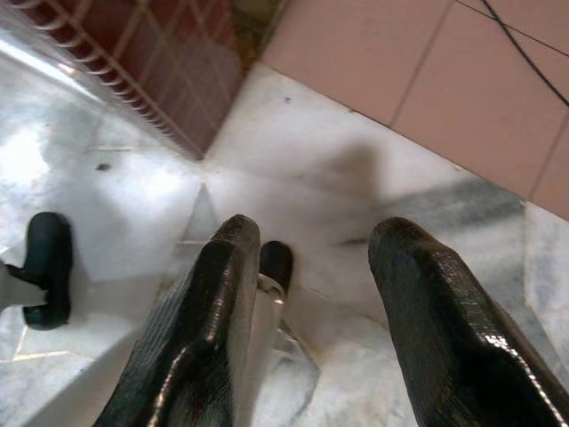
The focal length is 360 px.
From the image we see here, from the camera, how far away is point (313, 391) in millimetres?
640

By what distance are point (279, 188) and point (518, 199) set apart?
0.448 meters

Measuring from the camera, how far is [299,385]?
64.0 cm

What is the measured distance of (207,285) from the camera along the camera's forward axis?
6.6cm

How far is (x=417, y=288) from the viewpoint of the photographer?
71 mm

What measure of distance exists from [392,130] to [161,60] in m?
0.451

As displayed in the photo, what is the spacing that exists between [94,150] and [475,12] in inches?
30.05

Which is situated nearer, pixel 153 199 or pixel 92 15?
pixel 92 15

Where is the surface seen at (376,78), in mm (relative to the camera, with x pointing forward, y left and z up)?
(681, -183, 243)

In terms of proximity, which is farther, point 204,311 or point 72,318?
point 72,318

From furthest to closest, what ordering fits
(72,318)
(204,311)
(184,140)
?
1. (72,318)
2. (184,140)
3. (204,311)

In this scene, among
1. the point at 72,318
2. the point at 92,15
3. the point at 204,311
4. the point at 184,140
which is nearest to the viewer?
the point at 204,311

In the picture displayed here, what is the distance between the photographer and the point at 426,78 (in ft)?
2.240

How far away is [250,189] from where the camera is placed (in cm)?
66.1

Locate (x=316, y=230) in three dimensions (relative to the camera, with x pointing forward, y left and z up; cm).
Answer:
(65.9, -6.6, -4.2)

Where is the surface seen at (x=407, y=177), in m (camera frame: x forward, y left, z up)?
(0.667, -0.237, 0.056)

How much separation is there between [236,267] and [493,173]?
0.733 metres

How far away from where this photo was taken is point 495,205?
0.667 metres

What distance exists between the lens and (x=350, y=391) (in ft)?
2.101

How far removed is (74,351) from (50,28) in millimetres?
597

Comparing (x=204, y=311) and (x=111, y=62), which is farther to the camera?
(x=111, y=62)

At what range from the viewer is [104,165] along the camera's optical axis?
25.90 inches

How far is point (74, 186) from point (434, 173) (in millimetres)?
658
